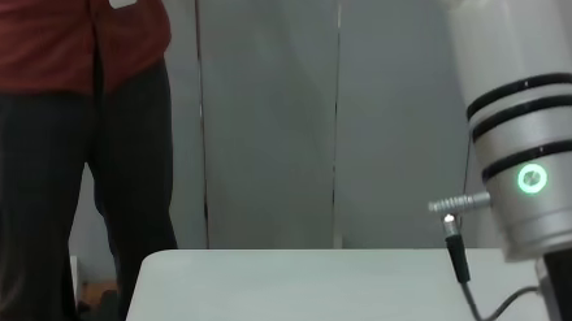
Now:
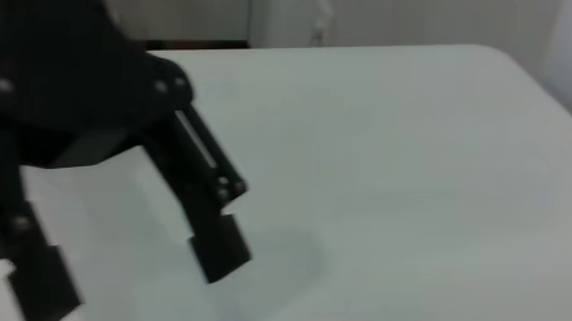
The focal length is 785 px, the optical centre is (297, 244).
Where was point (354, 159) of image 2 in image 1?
out of view
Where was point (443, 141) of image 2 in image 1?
out of view
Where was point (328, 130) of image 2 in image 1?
hidden
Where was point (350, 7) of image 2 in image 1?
hidden
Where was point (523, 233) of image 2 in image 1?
out of view
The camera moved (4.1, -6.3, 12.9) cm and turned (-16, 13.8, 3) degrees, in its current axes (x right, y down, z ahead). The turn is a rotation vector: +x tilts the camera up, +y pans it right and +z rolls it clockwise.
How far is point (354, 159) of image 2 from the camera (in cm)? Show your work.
In image 1: out of view, so can't triangulate
Estimated depth ≈ 56.6 cm
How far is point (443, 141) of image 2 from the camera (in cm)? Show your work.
In image 1: out of view, so can't triangulate
Estimated depth ≈ 60.3 cm
